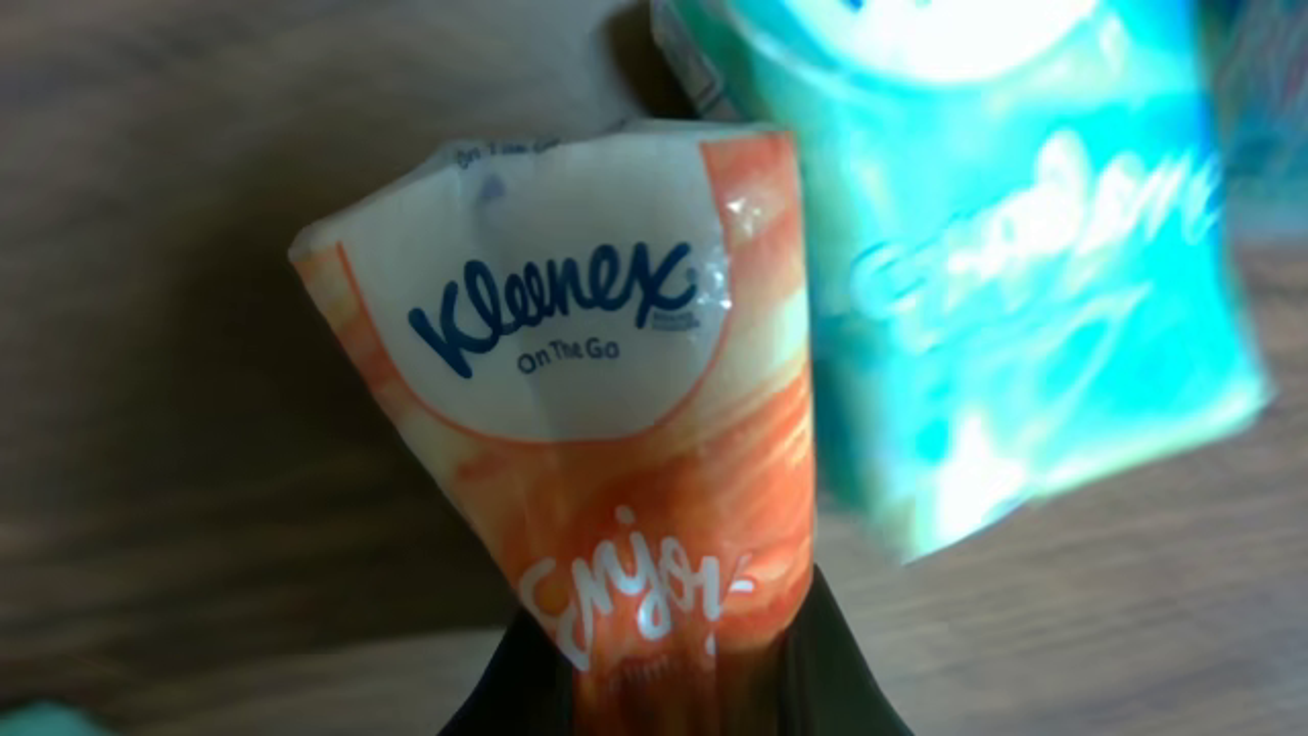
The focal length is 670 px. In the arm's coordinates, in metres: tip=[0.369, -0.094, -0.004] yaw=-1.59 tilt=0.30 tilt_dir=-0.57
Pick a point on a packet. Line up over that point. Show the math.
Packet: at (556, 287)
Spot straight below the gripper: (644, 582)
Offset right in the picture ≈ -0.013 m
Offset up in the picture ≈ 0.048 m
Picture right, in the arm's axes = (cos(yaw), sin(yaw)) = (cos(-1.59), sin(-1.59)) = (-0.019, -1.000)
Picture up, in the arm's axes = (-sin(yaw), cos(yaw)) = (1.000, -0.019)
Move = offset right × picture right + offset up × picture up = -0.013 × (-0.019, -1.000) + 0.048 × (1.000, -0.019) = (0.048, 0.012) m
Goal = tip + move = (0.369, -0.094) + (0.048, 0.012) = (0.417, -0.082) m
Distance to move = √(0.048² + 0.012²) = 0.049 m
Lined up before moving (within 0.02 m)? 0.049 ≥ 0.02, so no
